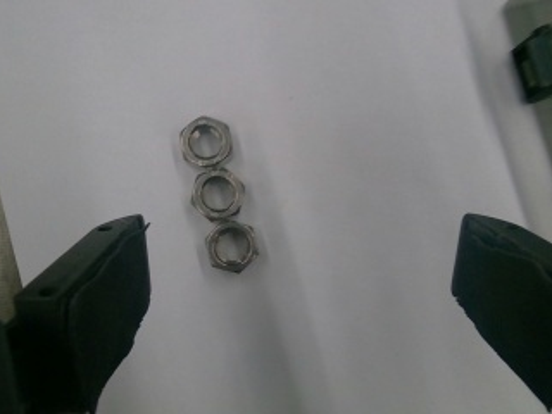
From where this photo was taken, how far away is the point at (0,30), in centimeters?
Approx. 16.3 cm
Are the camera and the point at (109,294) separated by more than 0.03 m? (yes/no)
Yes
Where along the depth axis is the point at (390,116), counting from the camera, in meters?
Approx. 0.177 m
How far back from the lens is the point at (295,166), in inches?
Approx. 6.8 in
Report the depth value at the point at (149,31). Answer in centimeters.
Approx. 16.9 cm
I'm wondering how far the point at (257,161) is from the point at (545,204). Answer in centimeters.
Approx. 13.9 cm
